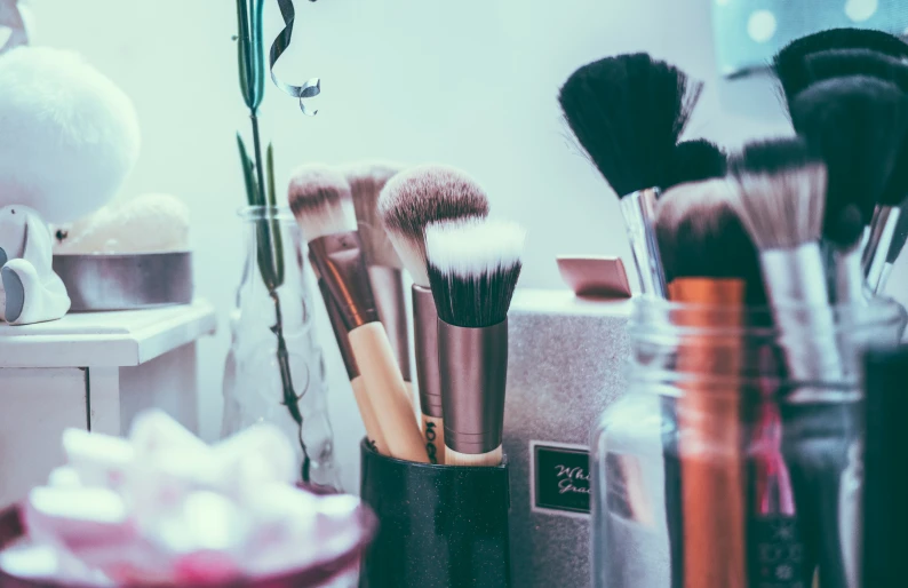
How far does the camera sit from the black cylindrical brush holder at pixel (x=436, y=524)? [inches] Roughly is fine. approx. 19 in
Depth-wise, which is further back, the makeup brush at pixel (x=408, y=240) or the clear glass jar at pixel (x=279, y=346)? the clear glass jar
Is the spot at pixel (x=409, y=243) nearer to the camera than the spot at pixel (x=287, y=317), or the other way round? the spot at pixel (x=409, y=243)
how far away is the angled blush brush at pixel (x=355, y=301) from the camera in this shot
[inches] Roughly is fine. approx. 20 in
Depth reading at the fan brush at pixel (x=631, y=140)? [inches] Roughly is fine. approx. 18 in
